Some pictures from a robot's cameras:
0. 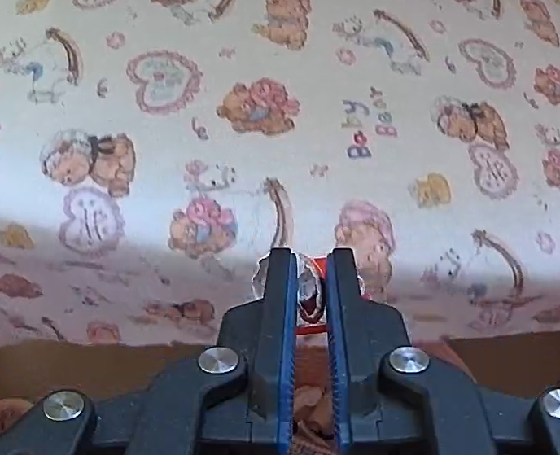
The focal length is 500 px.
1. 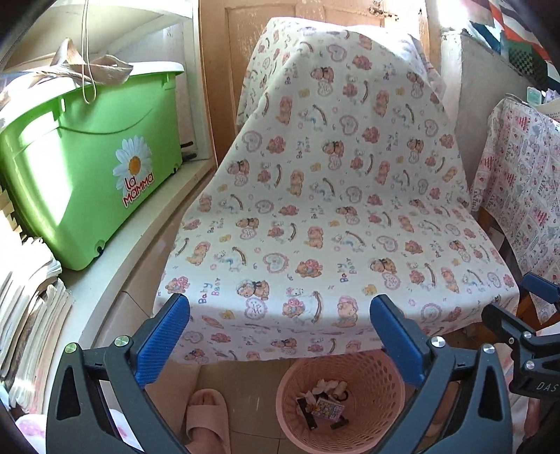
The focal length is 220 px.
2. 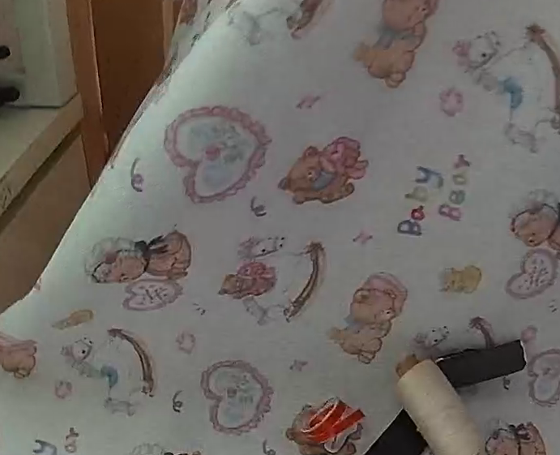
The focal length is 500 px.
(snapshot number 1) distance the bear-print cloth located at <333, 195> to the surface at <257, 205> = 13.8 centimetres
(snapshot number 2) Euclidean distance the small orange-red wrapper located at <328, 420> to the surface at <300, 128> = 11.4 centimetres
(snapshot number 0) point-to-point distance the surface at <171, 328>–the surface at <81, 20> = 17.1 centimetres
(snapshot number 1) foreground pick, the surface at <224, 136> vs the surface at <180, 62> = the surface at <180, 62>
